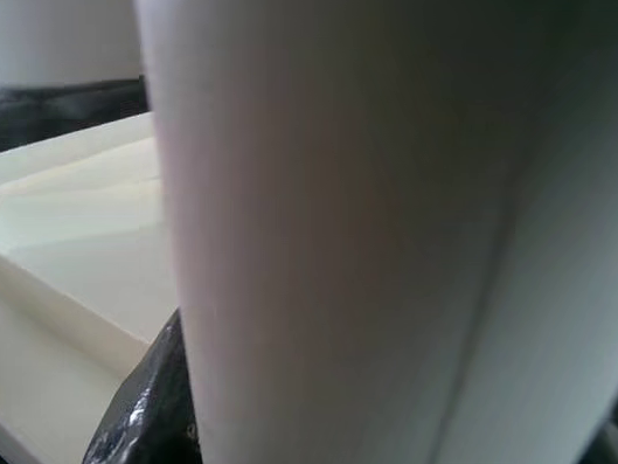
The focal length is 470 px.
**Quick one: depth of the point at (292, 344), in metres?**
The point at (292, 344) sits 0.062 m from the camera.

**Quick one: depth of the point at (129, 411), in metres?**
The point at (129, 411) sits 0.061 m from the camera.

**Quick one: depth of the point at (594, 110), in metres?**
The point at (594, 110) sits 0.050 m from the camera.

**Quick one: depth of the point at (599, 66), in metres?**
The point at (599, 66) sits 0.050 m from the camera.

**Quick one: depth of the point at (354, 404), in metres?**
The point at (354, 404) sits 0.062 m from the camera.

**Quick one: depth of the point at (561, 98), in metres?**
The point at (561, 98) sits 0.050 m from the camera.

